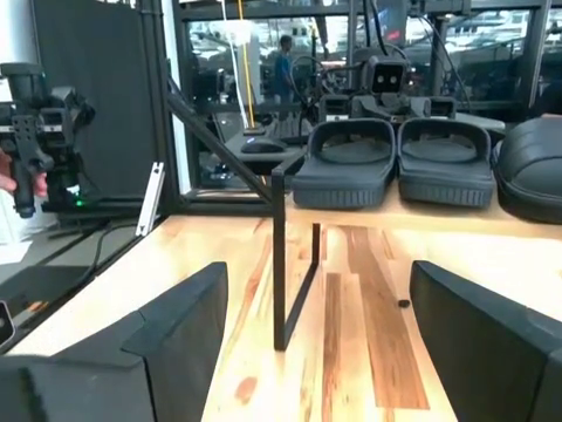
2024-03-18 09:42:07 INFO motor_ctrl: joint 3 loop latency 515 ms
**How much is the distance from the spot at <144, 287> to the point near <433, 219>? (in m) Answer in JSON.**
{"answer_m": 0.370}

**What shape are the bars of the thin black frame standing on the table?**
They are thin, straight and squared-off.

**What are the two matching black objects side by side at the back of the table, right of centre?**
They look like a pair of black slip-on shoes or clogs.

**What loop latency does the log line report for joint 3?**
The log line reports a loop latency of 515 ms.

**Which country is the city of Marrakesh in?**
Morocco

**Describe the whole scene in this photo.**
Two dark gripper fingers reach in over a light wooden tabletop, with a thin black metal frame standing between them. Black slip-on shoes sit in a row toward the back right, and robotic equipment stands at the left and behind the table. Large windows or glass panels fill the background, where a person in blue can be seen.

